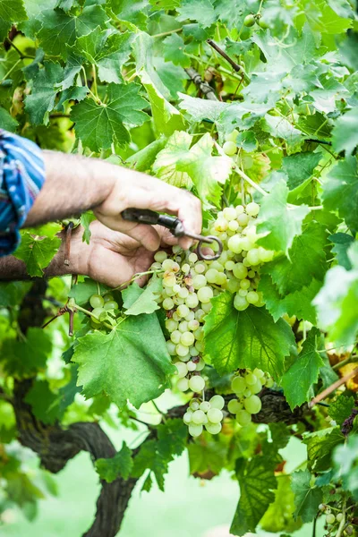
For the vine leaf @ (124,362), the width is 0.107 m.
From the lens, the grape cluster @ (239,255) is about 1.123 m away.
